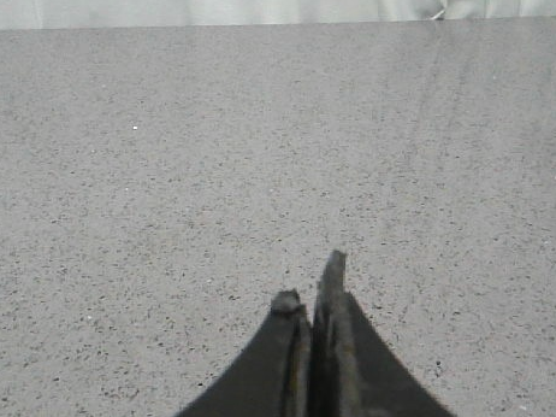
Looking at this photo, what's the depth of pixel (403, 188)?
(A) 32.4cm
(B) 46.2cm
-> (B)
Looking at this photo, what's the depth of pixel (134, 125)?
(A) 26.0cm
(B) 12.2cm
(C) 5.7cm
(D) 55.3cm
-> (D)
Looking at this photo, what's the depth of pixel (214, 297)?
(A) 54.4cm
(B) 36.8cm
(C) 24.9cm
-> (B)
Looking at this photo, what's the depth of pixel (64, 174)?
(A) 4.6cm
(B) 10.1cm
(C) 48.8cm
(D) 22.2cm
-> (C)
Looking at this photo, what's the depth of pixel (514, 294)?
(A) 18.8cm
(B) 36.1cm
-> (B)
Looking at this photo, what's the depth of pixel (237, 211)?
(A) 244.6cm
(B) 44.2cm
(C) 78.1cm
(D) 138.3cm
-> (B)
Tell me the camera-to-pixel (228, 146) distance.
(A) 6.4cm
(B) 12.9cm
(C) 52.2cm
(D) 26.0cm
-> (C)
